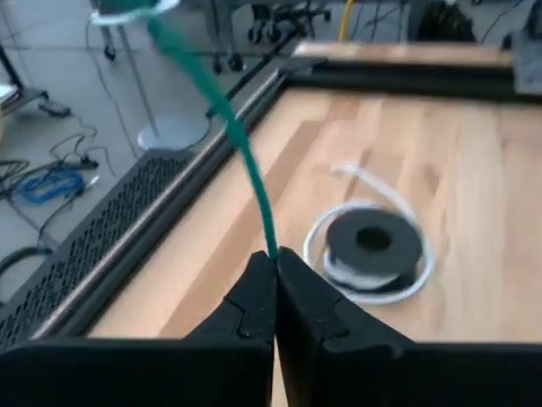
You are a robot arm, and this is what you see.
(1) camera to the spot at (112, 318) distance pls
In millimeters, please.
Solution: Roughly 278 mm.
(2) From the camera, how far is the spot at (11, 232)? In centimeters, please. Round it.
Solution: It's about 150 cm away.
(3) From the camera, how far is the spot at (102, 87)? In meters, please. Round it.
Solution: The camera is 2.54 m from the spot at (102, 87).
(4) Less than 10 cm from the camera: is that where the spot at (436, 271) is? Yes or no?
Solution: No.
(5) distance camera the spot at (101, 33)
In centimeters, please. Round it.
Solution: Roughly 337 cm.
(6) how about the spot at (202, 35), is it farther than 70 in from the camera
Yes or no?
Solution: Yes.
